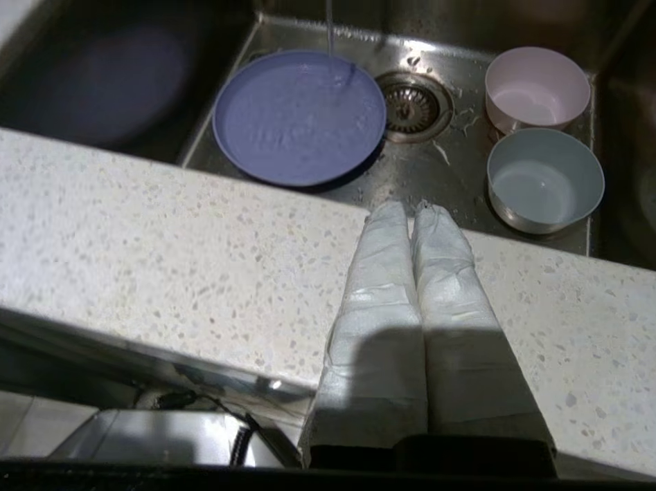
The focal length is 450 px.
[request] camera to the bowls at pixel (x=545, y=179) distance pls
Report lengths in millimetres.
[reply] 516mm.
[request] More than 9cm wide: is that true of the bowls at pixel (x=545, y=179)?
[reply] Yes.
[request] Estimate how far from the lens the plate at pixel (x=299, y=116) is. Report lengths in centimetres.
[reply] 54.4cm.
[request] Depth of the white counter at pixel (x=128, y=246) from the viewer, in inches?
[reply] 9.5in.
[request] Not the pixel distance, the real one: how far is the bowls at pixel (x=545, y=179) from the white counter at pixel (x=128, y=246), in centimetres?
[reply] 44.1cm.
